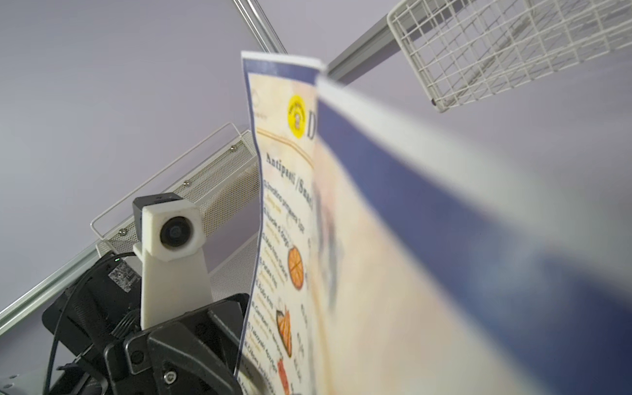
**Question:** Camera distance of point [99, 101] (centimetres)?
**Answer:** 59.9 centimetres.

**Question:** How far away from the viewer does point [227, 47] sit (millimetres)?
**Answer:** The depth is 697 millimetres.

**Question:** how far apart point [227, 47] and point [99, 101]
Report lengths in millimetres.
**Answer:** My estimate is 263 millimetres.

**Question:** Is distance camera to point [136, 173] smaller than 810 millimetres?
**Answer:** yep

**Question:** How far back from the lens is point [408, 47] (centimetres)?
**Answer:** Roughly 25.7 centimetres from the viewpoint.

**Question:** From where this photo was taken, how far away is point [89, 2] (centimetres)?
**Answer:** It's roughly 60.1 centimetres from the lens.

